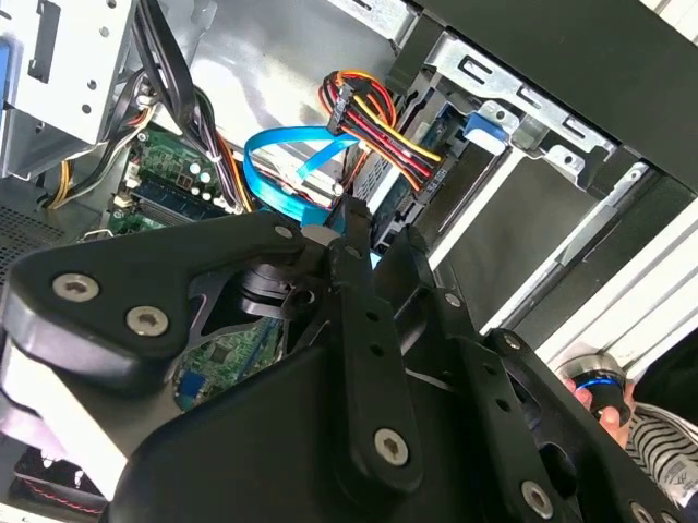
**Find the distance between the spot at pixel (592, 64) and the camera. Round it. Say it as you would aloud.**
Fourteen centimetres.

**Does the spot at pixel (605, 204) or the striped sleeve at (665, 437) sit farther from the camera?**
The striped sleeve at (665, 437).

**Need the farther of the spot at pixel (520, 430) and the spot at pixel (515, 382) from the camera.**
The spot at pixel (515, 382).

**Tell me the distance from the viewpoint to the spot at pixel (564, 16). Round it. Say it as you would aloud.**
Fourteen centimetres.

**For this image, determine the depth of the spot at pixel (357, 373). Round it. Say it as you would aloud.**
Seven centimetres.

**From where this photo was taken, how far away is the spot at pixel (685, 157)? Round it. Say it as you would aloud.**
Sixteen centimetres.

